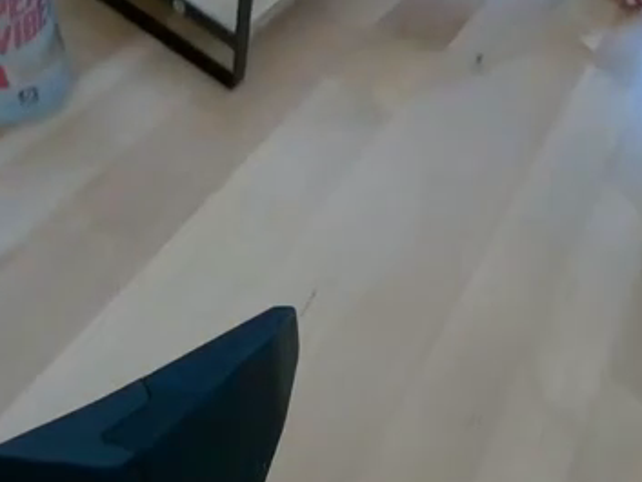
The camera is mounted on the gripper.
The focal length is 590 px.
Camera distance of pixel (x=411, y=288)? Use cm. I'd estimate 31.9cm.
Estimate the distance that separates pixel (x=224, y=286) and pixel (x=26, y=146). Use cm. About 11.9cm, straight-line.
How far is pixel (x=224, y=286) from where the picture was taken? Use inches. I'd say 11.9in.
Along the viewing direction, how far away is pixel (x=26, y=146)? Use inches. That's 12.3in.
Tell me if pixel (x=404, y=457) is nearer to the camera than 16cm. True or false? false
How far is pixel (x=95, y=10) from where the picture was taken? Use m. Somewhere near 0.355m.
